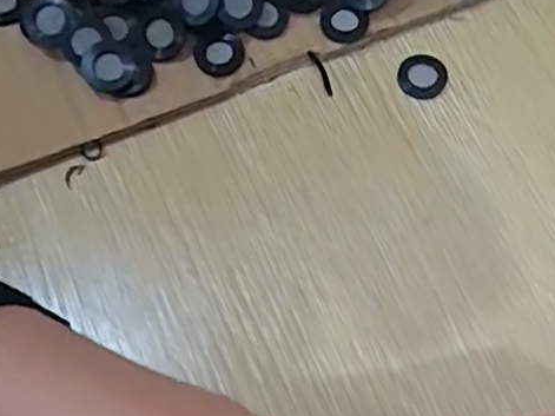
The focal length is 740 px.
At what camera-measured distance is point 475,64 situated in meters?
0.291

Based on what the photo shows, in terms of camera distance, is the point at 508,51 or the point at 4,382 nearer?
the point at 4,382

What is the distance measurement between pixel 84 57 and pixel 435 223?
0.459 feet

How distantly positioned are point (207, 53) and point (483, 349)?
14.6 cm

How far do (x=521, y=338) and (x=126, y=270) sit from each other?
0.435 ft

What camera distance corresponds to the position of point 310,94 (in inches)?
11.30

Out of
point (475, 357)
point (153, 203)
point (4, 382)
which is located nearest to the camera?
point (4, 382)

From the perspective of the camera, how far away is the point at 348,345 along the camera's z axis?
24.1 cm

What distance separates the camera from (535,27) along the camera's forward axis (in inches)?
11.81

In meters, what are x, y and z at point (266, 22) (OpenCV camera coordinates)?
(-0.004, -0.070, 0.287)

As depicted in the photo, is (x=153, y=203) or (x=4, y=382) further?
(x=153, y=203)

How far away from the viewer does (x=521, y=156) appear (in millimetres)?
272

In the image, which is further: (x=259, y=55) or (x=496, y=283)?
(x=259, y=55)

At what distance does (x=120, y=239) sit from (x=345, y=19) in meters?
0.120

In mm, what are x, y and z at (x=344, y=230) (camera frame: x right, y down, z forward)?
(24, 8, 261)

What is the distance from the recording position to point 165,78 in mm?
282

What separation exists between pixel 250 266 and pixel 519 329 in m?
0.092

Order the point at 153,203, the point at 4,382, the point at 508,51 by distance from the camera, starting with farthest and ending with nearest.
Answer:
the point at 508,51 → the point at 153,203 → the point at 4,382

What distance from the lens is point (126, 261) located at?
0.823 ft

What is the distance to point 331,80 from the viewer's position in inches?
11.30

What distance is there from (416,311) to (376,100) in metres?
0.086

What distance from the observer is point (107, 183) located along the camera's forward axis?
271 millimetres

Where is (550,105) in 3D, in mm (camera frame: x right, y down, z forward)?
(105, -39, 283)
